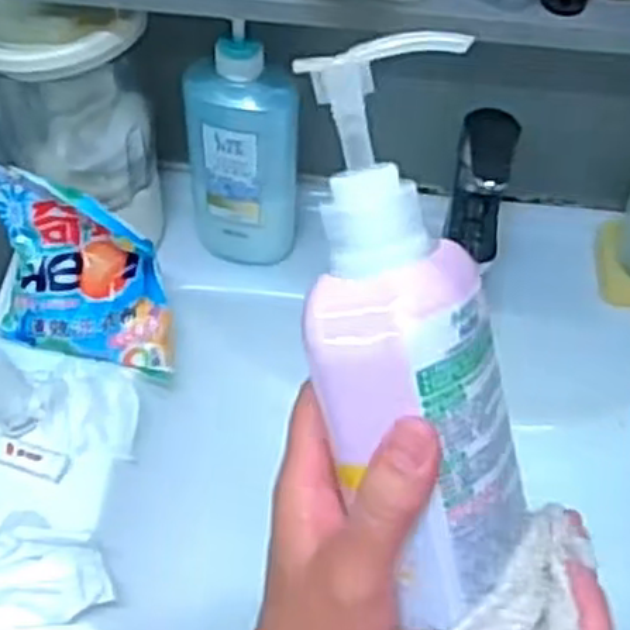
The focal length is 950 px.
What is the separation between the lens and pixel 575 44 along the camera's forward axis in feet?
1.979

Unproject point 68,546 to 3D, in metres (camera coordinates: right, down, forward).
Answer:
(-0.180, 0.168, 0.689)

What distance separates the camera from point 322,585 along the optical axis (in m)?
0.324

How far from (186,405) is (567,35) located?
413 mm

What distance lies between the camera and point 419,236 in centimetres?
33.8

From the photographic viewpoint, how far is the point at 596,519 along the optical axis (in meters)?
0.844

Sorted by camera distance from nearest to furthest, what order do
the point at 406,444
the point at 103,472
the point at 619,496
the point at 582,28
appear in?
the point at 406,444, the point at 582,28, the point at 103,472, the point at 619,496

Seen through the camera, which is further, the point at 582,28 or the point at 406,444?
the point at 582,28

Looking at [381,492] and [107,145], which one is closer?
[381,492]

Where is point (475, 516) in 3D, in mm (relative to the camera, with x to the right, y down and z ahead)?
(56, 71, 332)

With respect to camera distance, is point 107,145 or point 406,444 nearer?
point 406,444

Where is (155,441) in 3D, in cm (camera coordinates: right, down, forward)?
(-13.2, 10.5, 78.6)

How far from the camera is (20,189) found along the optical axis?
755 mm

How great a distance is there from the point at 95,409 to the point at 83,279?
106 millimetres

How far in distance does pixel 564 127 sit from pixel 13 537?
58.8cm

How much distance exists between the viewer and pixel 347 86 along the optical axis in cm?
32.8

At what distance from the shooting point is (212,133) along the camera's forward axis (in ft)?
2.464

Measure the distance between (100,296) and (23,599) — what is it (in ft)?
0.798

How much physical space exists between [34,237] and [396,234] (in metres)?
0.507

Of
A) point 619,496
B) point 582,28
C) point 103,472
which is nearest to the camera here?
point 582,28

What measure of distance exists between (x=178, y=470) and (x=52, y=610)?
0.553 ft

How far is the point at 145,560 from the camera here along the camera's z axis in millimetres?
765

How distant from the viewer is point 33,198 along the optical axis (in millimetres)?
761
